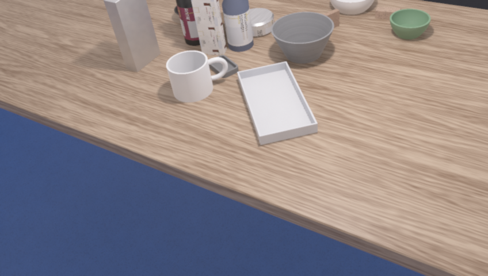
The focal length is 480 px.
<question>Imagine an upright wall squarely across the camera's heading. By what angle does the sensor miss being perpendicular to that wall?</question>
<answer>48 degrees</answer>
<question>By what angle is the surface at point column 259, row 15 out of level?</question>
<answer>0 degrees</answer>
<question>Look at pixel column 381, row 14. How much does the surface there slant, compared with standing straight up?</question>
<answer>0 degrees</answer>
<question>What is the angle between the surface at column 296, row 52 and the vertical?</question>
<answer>23 degrees</answer>
